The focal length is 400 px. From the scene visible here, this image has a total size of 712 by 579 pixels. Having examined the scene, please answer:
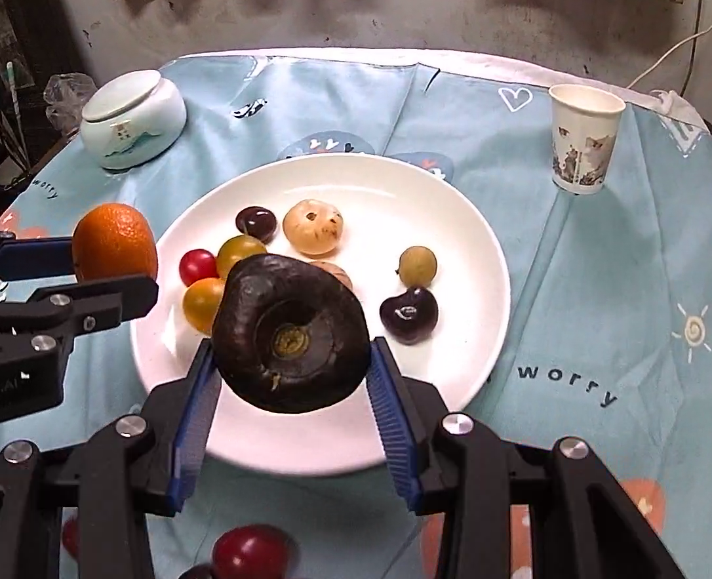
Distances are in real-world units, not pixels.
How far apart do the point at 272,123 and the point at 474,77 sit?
256 mm

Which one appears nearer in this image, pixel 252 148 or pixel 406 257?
pixel 406 257

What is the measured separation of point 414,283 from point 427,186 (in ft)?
0.273

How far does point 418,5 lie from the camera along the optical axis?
0.793 m

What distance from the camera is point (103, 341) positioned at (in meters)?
0.263

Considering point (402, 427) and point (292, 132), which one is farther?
point (292, 132)

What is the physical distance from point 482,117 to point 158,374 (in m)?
0.384

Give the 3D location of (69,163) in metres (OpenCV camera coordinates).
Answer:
(-0.381, -0.163, 0.422)

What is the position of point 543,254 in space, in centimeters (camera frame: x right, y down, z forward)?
(14.4, -2.3, 28.5)

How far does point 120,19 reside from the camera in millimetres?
982

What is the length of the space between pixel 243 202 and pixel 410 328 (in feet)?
0.588

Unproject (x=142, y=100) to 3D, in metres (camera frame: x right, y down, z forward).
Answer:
(-0.232, -0.207, 0.364)

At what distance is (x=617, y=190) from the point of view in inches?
12.22

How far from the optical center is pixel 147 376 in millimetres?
220

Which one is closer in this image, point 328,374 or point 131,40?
point 328,374

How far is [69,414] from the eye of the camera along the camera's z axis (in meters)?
0.236

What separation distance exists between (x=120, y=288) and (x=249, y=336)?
0.063 metres

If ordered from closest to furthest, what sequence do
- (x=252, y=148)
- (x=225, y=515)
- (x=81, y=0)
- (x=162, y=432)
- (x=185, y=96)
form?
(x=162, y=432) < (x=225, y=515) < (x=252, y=148) < (x=185, y=96) < (x=81, y=0)

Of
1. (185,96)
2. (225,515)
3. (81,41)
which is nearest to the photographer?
(225,515)

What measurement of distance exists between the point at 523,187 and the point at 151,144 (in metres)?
0.392

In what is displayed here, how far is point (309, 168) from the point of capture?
32.9 centimetres

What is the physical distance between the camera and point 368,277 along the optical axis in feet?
0.936

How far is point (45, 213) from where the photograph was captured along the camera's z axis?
37.0 centimetres
